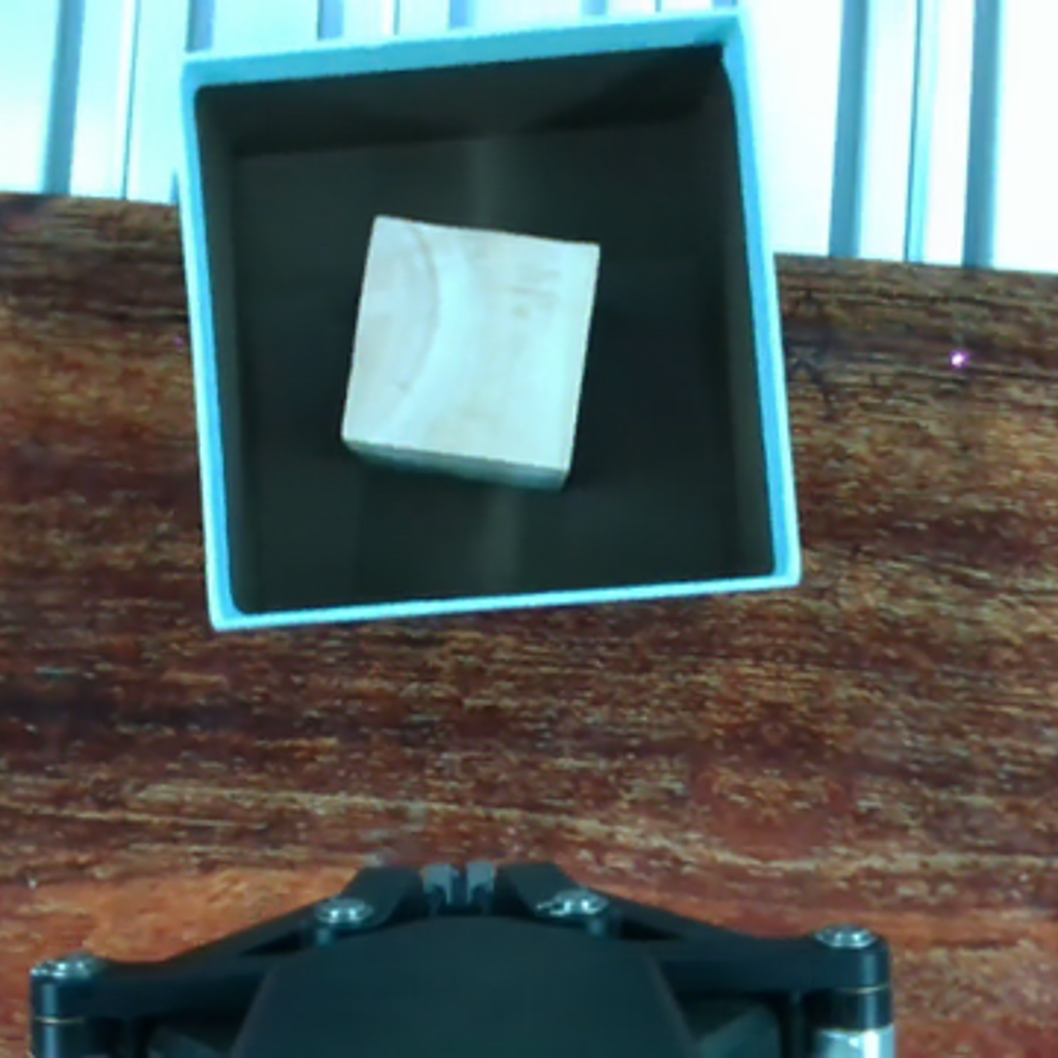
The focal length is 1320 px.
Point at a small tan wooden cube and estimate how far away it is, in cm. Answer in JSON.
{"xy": [474, 295], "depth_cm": 34.2}
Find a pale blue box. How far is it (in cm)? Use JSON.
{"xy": [565, 133], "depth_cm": 40.3}
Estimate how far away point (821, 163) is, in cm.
40.7
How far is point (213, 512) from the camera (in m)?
0.333
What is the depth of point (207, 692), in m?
0.401
